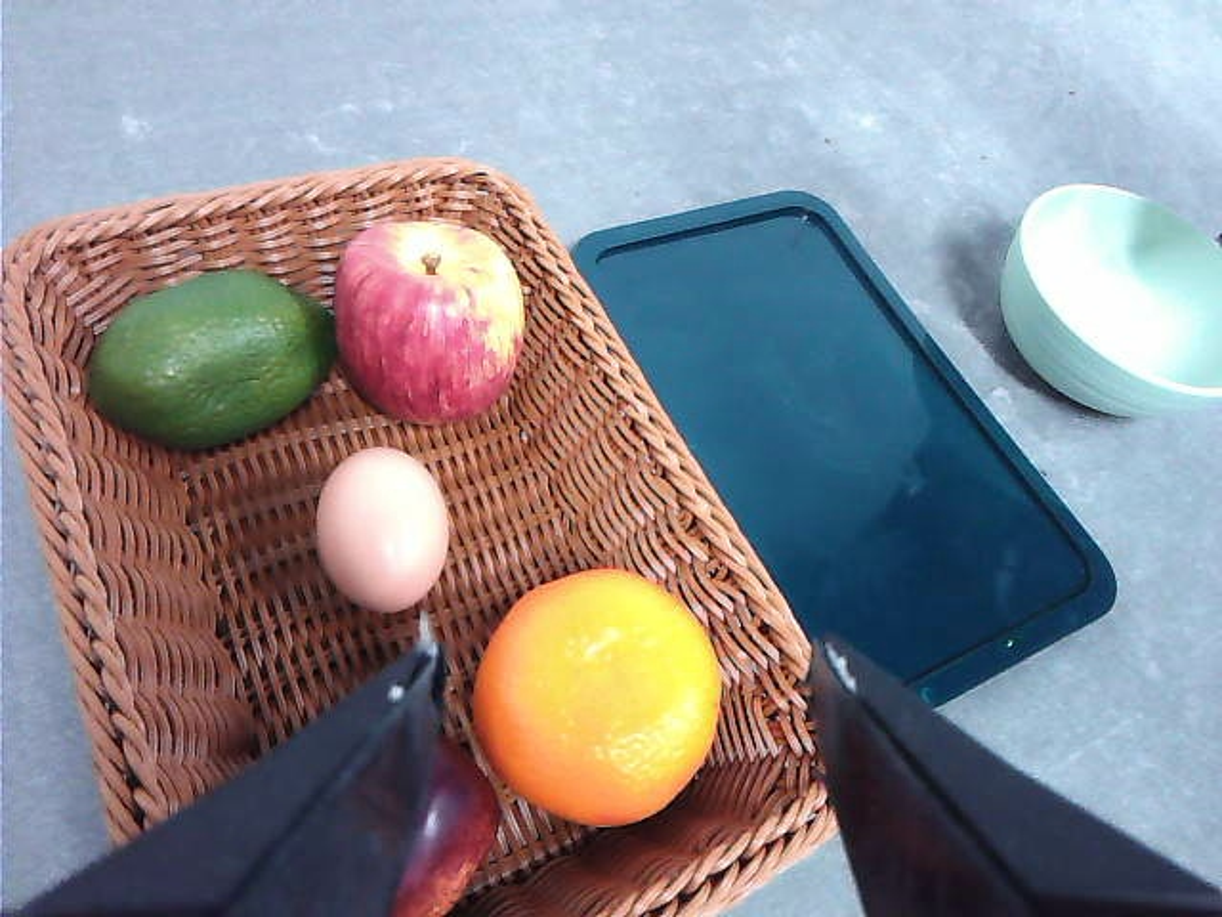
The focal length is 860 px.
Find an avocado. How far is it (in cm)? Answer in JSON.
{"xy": [212, 356], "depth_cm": 29.5}
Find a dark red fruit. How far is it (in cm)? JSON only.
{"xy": [453, 828], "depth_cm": 23.1}
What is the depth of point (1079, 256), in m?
0.518
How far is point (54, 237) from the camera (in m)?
0.302
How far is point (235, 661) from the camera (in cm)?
29.4
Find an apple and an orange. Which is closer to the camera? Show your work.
Apple: at (430, 318), depth ≈ 30.2 cm
Orange: at (596, 698), depth ≈ 25.2 cm
Compare the depths: 25.2 < 30.2
Answer: orange
